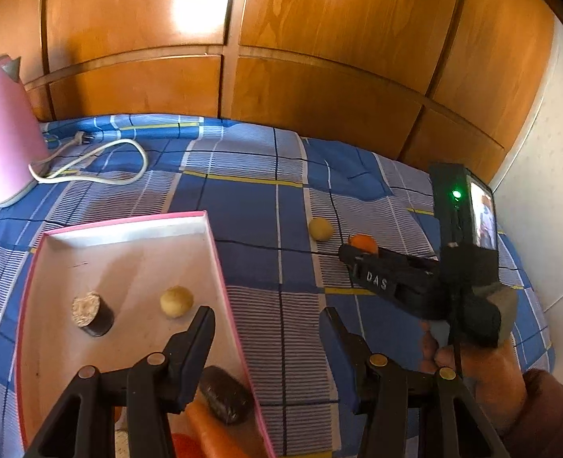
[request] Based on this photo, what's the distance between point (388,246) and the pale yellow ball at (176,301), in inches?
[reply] 10.1 inches.
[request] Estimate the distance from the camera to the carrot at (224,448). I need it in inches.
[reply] 4.0 inches.
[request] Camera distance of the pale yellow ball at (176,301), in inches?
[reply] 6.7 inches.
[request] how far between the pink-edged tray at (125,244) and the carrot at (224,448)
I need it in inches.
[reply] 8.0 inches.
